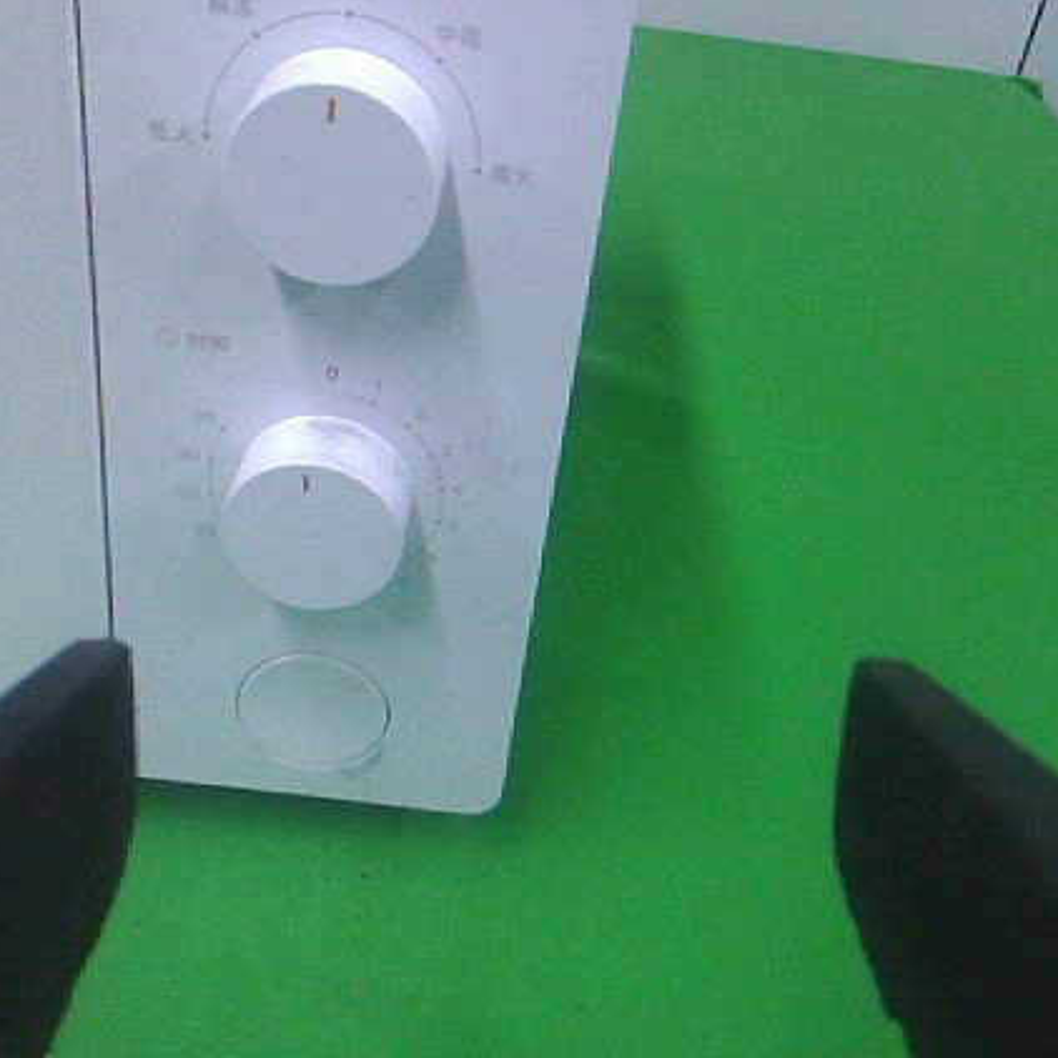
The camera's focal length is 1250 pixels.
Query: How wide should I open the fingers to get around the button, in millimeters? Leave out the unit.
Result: 35
